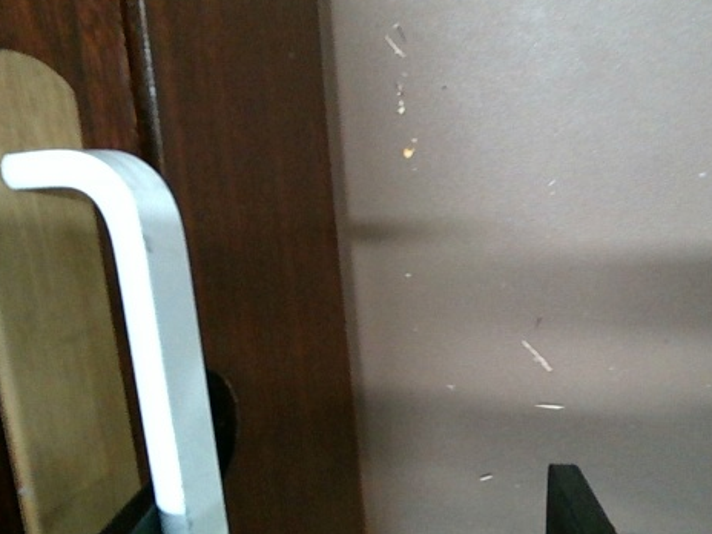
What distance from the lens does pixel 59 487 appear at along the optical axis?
14.1cm

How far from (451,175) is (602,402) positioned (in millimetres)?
113

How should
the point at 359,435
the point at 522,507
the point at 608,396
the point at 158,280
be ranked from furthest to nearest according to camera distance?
the point at 359,435 > the point at 522,507 > the point at 608,396 > the point at 158,280

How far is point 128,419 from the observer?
0.158 meters

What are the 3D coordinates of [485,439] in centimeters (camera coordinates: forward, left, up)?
(26.3, -5.8, -7.7)

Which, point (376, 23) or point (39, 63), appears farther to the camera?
point (376, 23)

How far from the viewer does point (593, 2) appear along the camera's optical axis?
210 millimetres

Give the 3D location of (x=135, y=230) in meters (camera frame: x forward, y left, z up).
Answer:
(0.119, 0.042, 0.007)

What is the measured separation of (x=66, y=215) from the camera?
5.67 inches

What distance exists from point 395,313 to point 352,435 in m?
0.059

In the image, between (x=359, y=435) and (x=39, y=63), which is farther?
(x=359, y=435)

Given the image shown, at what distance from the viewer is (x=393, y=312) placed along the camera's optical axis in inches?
10.60

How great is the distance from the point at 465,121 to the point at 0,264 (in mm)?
171

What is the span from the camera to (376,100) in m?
0.253

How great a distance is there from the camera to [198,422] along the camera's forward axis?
131 mm

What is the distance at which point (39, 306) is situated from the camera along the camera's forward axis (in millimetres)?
138

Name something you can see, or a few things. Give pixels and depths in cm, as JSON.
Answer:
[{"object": "white bar handle", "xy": [178, 385], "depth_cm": 12.6}, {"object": "pale wood plate", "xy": [31, 324], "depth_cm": 13.7}]

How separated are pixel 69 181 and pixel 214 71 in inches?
3.01
